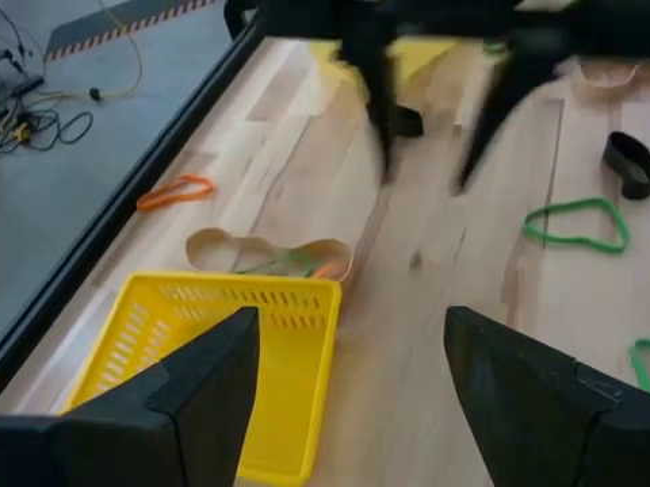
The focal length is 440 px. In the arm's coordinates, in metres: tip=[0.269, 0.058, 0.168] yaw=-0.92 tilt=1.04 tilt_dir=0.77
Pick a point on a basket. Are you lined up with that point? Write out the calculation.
Basket: pixel (290, 379)
Going straight down, the gripper lands at: (398, 477)
Offset right in the picture: about -0.064 m
Offset up in the picture: about 0.061 m
Picture right, in the arm's axes = (cos(yaw), sin(yaw)) = (cos(-0.92), sin(-0.92)) = (0.606, -0.796)
Picture up, in the arm's axes = (-sin(yaw), cos(yaw)) = (0.796, 0.606)
Move = offset right * picture right + offset up * picture up = -0.064 * (0.606, -0.796) + 0.061 * (0.796, 0.606) = (0.010, 0.088) m
Target = tip + move = (0.269, 0.058) + (0.010, 0.088) = (0.279, 0.146) m
Length of the move = sqrt(0.010^2 + 0.088^2) = 0.089 m
Lined up (within 0.02 m)? 0.089 >= 0.02, so no
